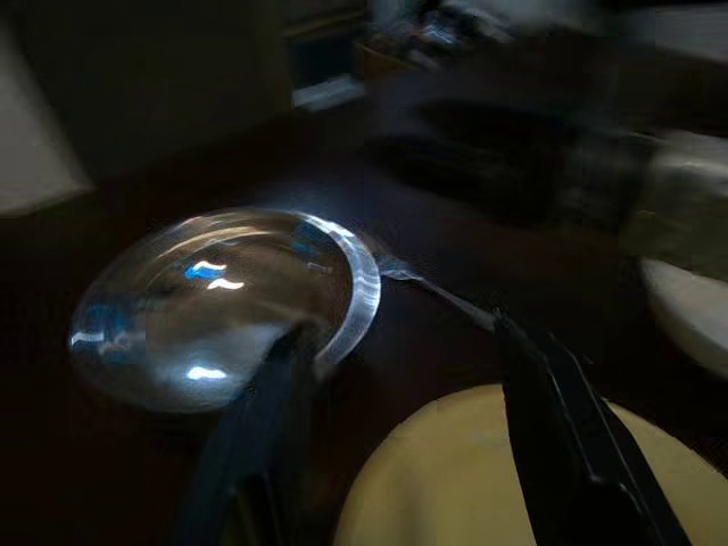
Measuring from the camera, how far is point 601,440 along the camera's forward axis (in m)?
0.07

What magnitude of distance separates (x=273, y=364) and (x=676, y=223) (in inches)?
7.51

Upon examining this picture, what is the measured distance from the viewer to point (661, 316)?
291mm

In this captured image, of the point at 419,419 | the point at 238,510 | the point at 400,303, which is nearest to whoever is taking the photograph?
the point at 238,510

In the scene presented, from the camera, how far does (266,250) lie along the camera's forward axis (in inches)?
12.05

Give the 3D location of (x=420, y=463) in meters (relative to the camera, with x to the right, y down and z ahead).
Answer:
(0.026, 0.098, 0.238)

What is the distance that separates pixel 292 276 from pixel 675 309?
23.5 cm

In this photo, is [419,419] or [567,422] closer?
[567,422]

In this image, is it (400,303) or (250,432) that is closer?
(250,432)

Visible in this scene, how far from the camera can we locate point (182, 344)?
26.5cm

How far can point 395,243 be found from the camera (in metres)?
0.40

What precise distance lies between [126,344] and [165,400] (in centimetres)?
4.9

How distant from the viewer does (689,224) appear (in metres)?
0.20

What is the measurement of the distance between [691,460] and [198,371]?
25.9 centimetres

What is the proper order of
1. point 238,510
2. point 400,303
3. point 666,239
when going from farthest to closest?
point 400,303 > point 666,239 > point 238,510

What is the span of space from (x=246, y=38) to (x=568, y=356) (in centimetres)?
100.7

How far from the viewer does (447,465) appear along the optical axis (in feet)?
0.79

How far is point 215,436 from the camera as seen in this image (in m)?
0.07

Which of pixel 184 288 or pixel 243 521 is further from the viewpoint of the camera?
pixel 184 288

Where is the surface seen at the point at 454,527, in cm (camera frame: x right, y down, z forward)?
(4.1, 12.4, 22.4)

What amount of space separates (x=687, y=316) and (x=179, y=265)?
0.31 m

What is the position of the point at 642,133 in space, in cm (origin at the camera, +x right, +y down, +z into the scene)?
(11.9, -6.0, 20.2)

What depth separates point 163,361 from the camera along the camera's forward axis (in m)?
0.25
